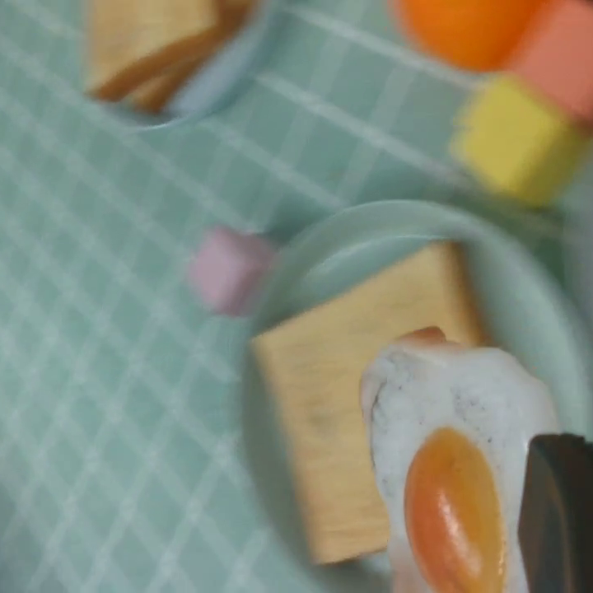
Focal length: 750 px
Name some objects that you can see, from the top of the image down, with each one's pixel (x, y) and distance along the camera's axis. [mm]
light blue bowl: [226, 75]; 429 mm
yellow block: [520, 145]; 280 mm
pink block: [228, 268]; 381 mm
bread slice: [312, 364]; 356 mm

